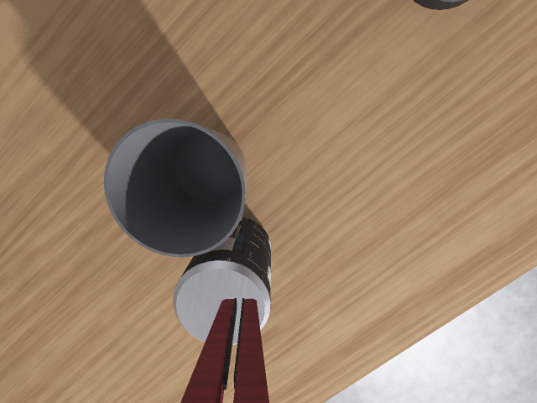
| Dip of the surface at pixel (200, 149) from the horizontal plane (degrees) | 0 |
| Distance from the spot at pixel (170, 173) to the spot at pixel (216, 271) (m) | 0.125 |
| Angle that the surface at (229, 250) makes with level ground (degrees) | 90 |
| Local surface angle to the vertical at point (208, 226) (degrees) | 5 |
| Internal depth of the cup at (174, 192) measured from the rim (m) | 0.106 |
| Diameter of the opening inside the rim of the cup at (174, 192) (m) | 0.089 |
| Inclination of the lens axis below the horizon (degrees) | 75 |
